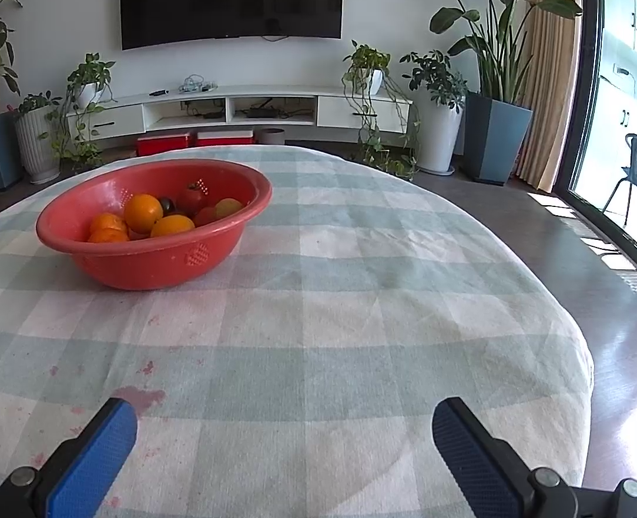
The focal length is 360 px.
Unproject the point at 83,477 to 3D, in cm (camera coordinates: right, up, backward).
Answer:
(-5.0, -4.6, -5.5)

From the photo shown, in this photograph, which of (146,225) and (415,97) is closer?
(146,225)

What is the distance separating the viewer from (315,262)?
29.8 centimetres

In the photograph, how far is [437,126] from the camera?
192.6 cm

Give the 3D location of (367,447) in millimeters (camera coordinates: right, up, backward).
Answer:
(26, -91, -159)

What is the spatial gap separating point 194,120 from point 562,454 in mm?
2251

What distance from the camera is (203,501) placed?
4.99 inches

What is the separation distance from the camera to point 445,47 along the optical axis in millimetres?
1978

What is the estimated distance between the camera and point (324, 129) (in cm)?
227.2

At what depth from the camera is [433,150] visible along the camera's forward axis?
6.593ft

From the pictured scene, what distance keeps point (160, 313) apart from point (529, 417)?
9.86 inches

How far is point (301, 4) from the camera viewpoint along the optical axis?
1.776m

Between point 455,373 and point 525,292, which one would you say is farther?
point 525,292

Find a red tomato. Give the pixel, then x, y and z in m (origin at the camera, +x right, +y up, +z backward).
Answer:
(189,199), at (-0.122, 0.060, -0.328)

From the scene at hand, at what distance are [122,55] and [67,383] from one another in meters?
2.408

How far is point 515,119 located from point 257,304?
7.234 ft

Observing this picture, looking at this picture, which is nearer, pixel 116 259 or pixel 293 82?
pixel 116 259

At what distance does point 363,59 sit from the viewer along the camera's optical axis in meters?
1.803
